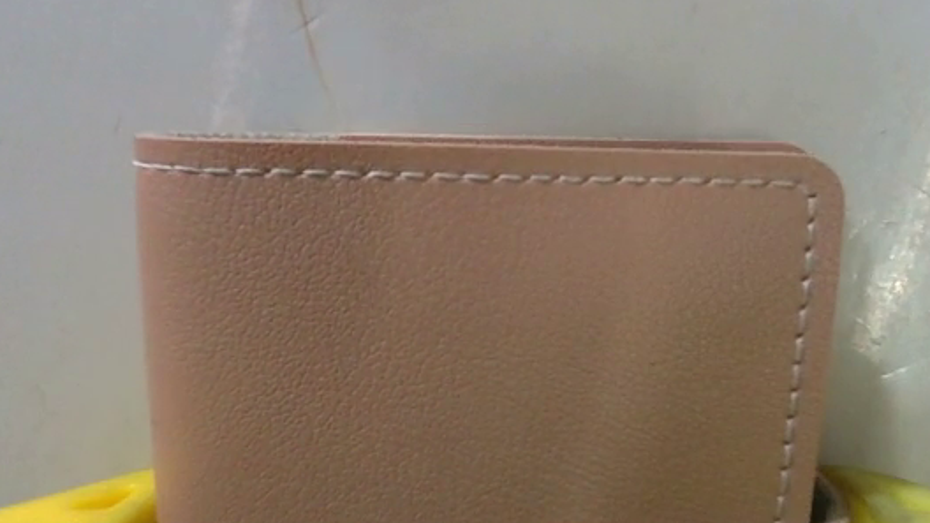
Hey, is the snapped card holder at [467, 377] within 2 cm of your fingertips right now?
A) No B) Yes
A)
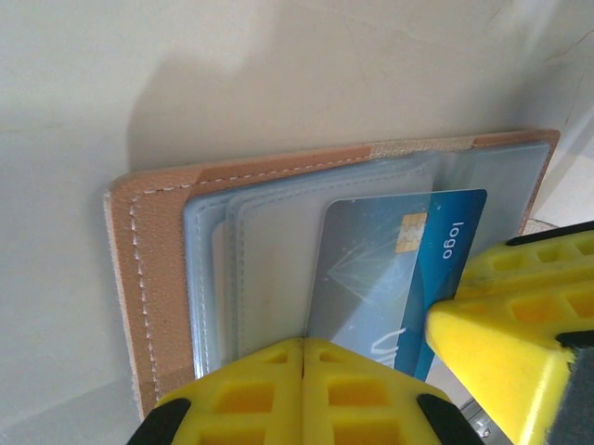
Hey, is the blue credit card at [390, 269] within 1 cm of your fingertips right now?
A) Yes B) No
B)
